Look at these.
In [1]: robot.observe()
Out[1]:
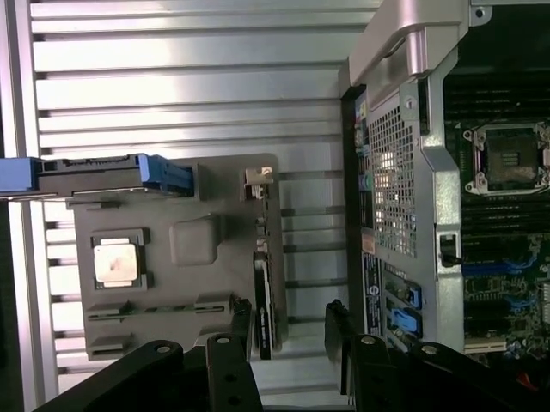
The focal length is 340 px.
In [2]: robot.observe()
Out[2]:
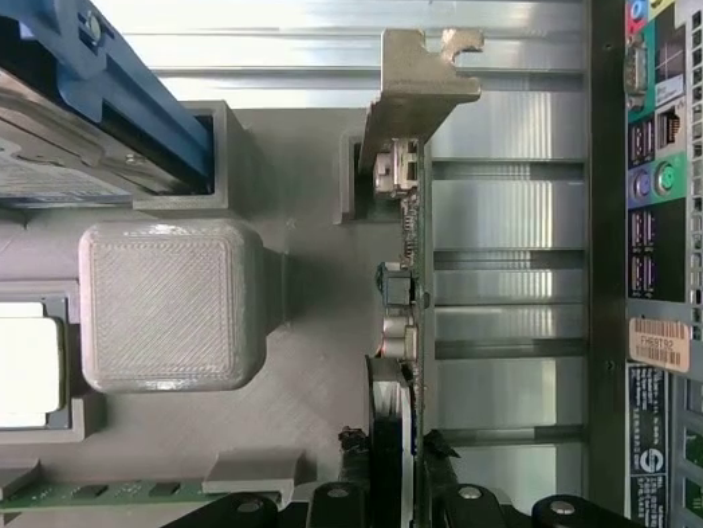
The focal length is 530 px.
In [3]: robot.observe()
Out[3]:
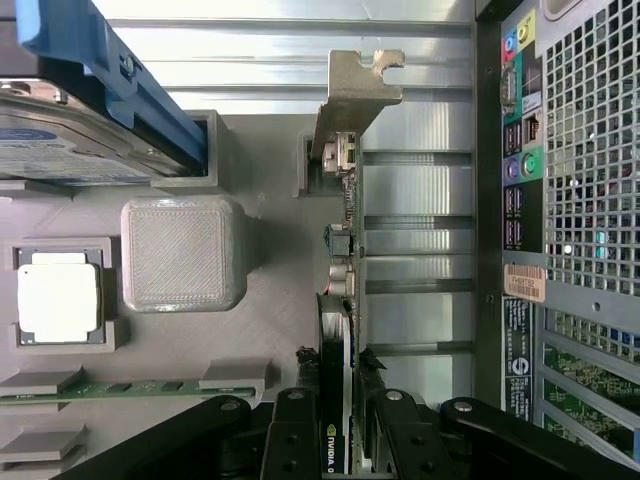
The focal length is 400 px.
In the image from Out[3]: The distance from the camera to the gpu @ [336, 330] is 14.1 centimetres.
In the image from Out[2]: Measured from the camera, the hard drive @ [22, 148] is 12.7 centimetres away.
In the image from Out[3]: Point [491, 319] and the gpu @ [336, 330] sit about 13.5 centimetres from each other.
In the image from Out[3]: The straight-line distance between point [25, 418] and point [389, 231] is 24.5 centimetres.
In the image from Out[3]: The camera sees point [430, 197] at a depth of 24.7 centimetres.
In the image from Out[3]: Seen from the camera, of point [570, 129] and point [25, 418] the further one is point [25, 418].
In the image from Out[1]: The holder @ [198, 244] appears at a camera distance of 22.1 centimetres.
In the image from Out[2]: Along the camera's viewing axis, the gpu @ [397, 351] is 15.3 centimetres out.
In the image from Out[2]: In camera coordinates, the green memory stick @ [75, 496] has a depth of 20.8 centimetres.
